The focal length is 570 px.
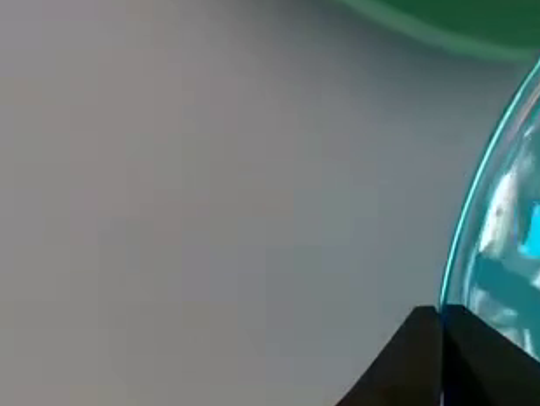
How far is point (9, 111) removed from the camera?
0.18 m

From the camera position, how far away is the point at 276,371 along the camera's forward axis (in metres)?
0.19

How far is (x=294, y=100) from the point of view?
190 millimetres

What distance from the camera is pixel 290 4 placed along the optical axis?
19.0cm

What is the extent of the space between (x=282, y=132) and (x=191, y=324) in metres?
0.07

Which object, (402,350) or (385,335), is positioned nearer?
(402,350)

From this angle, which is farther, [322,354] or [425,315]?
[322,354]

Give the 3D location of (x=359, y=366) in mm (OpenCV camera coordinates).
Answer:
(30, 56, 189)

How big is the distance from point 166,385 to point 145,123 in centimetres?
8.1

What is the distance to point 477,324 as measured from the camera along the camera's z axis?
3.52 inches

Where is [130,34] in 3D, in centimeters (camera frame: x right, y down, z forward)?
(-4.1, -5.1, 18.6)

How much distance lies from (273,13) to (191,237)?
7.7cm

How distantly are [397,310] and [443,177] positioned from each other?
0.162 ft

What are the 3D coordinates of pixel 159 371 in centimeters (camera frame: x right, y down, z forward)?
(-3.3, 5.3, 18.3)

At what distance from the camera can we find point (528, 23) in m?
0.17

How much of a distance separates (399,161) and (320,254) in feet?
0.14

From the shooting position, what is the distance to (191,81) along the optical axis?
187mm

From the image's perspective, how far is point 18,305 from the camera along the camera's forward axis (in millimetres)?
180

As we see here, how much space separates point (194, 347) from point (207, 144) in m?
0.06

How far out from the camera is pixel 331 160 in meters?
0.19
